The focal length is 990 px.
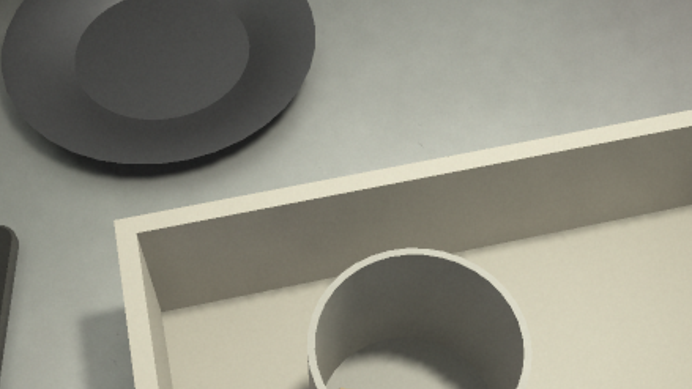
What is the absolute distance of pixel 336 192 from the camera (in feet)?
1.43

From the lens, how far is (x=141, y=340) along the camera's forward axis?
0.39 metres

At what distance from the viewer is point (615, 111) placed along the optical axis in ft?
1.83

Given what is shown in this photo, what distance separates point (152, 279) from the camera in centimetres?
45.6

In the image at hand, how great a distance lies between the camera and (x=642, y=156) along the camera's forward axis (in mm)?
469

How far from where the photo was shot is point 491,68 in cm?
57.7

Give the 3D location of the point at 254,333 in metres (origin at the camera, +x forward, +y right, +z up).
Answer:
(0.476, -0.044, -0.067)

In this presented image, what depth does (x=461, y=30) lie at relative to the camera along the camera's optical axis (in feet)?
1.95

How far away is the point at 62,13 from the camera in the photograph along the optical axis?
587 mm

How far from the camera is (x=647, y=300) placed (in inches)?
19.20
